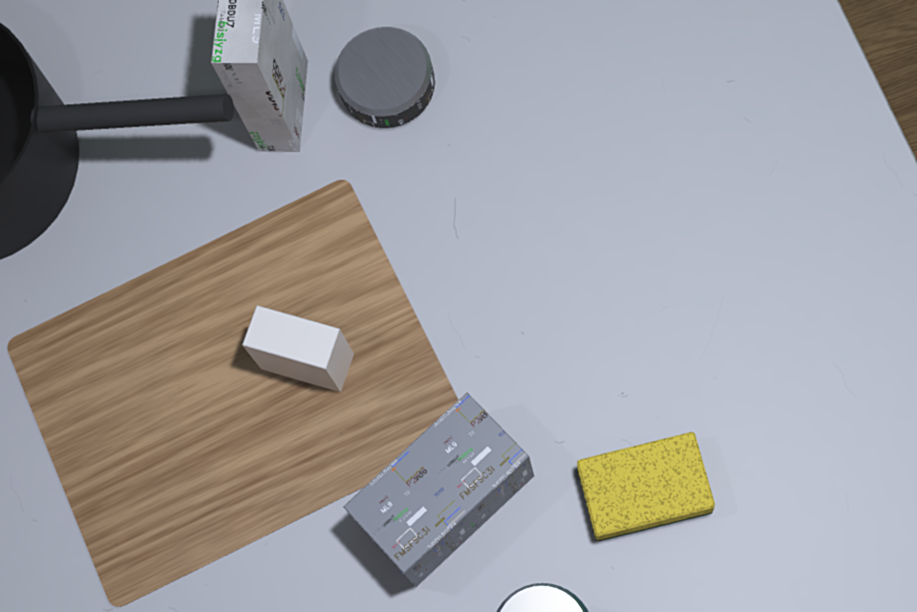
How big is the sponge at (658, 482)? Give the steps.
Physical size: about 9.6 cm
Edges: (586, 501), (705, 471)
Size in pixels = sqrt((705 - 586)^2 + (501 - 471)^2) = 123 px
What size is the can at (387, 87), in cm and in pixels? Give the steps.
Physical size: about 8.8 cm
Edges: (372, 29), (397, 126)
Size in pixels = sqrt((397 - 372)^2 + (126 - 29)^2) = 100 px
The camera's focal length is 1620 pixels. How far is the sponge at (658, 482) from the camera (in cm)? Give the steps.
Depth = focal length * physical size / size in pixels = 1620 * 9.6 / 123 = 126.4 cm
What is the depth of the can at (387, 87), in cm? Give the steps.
Depth = focal length * physical size / size in pixels = 1620 * 8.8 / 100 = 142.6 cm
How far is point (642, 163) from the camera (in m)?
1.392
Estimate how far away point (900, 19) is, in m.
2.167
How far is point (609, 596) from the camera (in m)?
1.285
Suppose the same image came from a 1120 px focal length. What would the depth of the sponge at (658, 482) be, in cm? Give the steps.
Depth = focal length * physical size / size in pixels = 1120 * 9.6 / 123 = 87.4 cm
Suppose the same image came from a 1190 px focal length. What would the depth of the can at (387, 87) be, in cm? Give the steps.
Depth = focal length * physical size / size in pixels = 1190 * 8.8 / 100 = 104.7 cm
